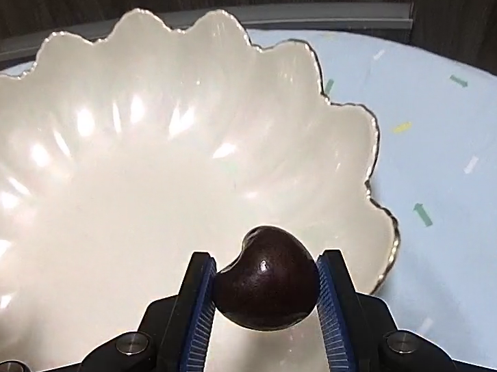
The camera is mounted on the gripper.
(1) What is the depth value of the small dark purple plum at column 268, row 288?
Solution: Looks like 104 millimetres.
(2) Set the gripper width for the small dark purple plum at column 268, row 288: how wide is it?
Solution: 24 millimetres, roughly.
